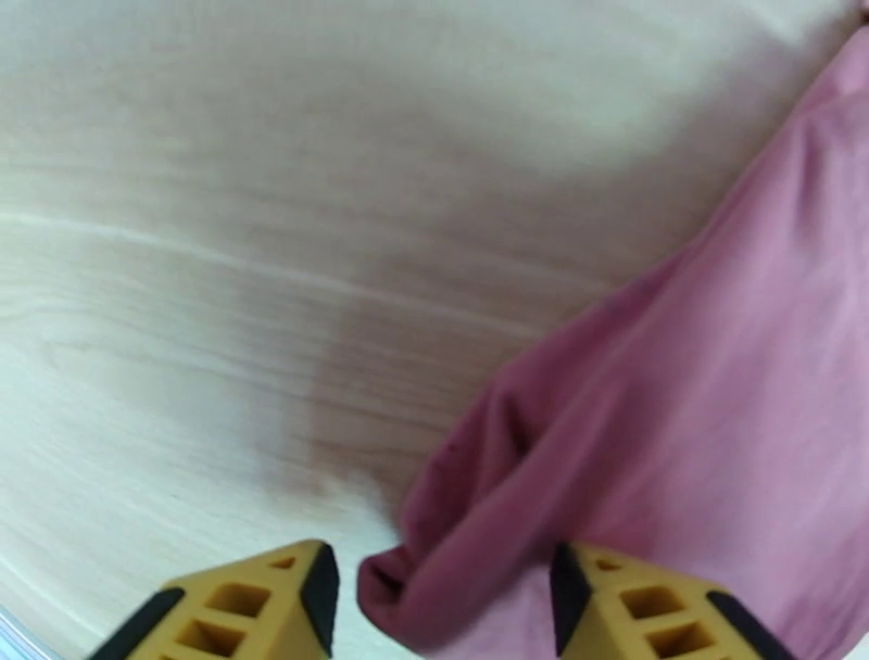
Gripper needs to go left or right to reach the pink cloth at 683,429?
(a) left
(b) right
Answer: (b) right
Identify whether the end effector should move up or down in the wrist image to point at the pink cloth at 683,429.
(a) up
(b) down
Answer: (a) up
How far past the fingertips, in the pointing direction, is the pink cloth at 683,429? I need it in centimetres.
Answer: 1.3cm
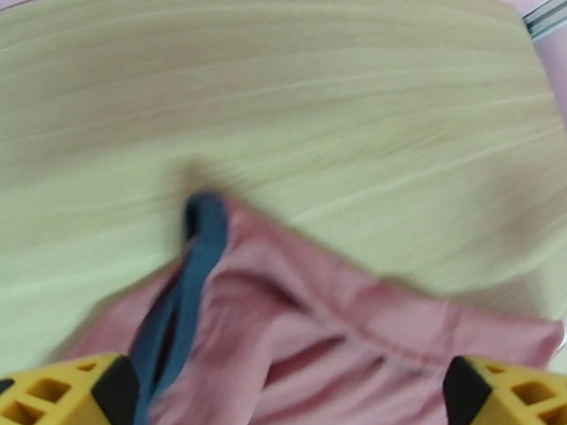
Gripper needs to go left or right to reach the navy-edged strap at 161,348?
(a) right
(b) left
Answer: (b) left
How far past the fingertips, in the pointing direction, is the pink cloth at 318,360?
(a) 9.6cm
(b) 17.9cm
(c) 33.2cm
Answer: (a) 9.6cm
